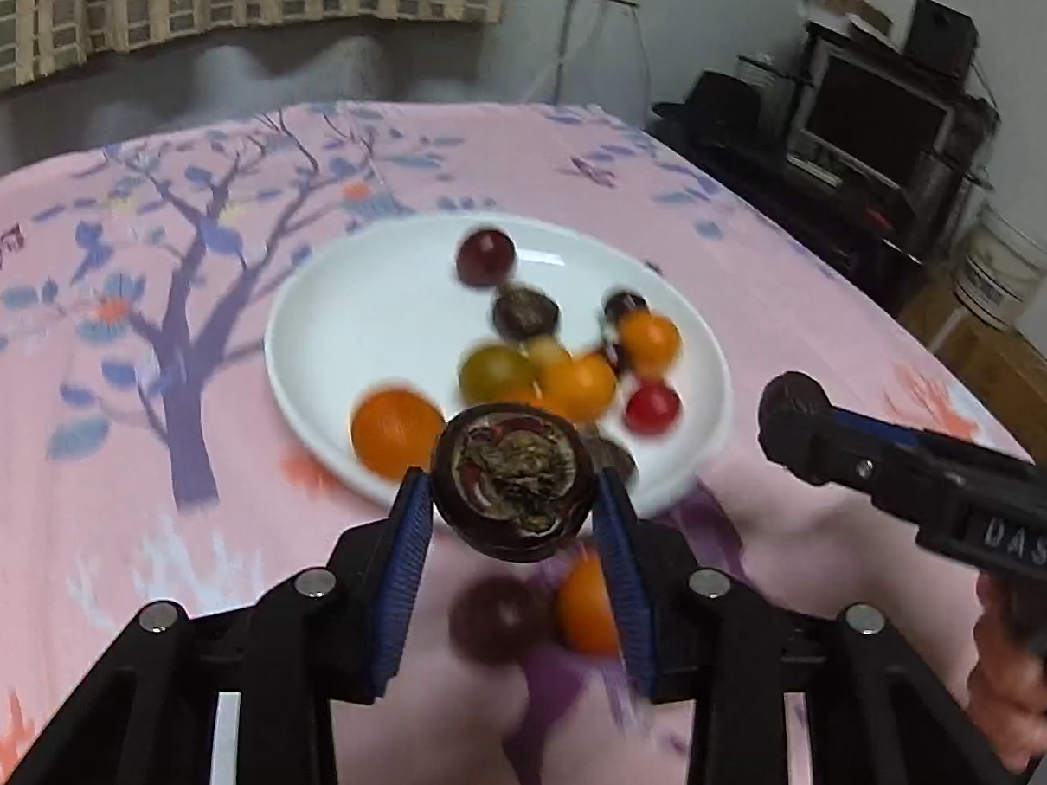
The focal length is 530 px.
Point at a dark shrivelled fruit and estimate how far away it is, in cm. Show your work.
Pixel: (514, 481)
Endpoints: (488, 556), (537, 408)
Apparent size = √((537 - 488)² + (556 - 408)²) = 156 px
Physical size ≈ 3.5 cm
Distance from the camera = focal length × physical size / apparent size = 530 × 3.5 / 156 = 11.9 cm
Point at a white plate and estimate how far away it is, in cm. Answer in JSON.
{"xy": [362, 311], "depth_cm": 31.7}
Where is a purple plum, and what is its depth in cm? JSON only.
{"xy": [495, 620], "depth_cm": 16.7}
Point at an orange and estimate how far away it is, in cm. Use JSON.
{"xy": [584, 614], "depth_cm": 17.6}
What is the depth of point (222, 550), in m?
0.192
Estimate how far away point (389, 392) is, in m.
0.220
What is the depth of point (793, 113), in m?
1.351
